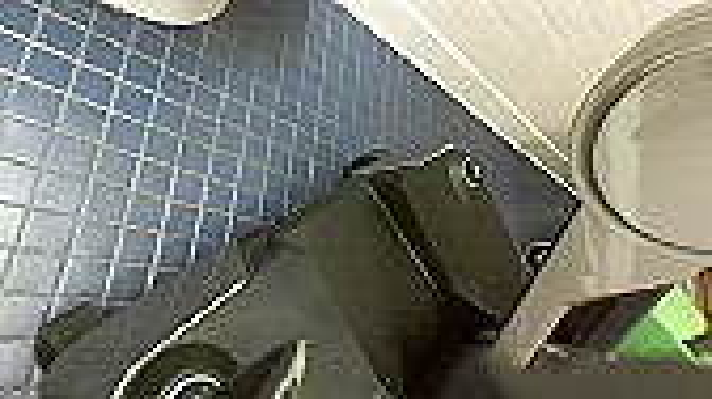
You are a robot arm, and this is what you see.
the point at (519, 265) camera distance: 73 cm.
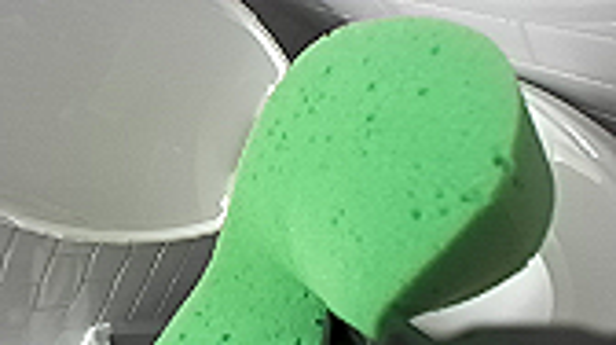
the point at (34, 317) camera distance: 70 cm.
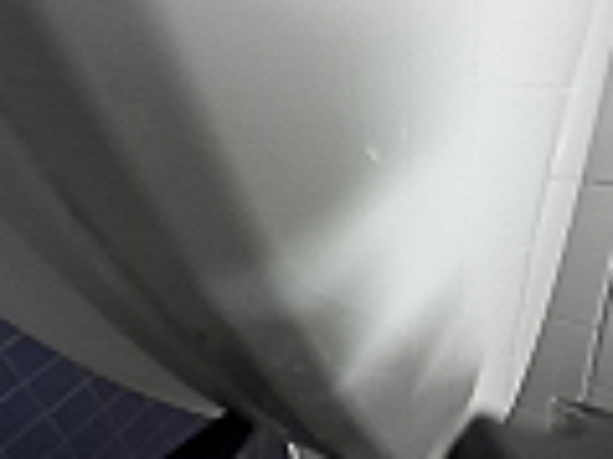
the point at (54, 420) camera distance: 53 cm.
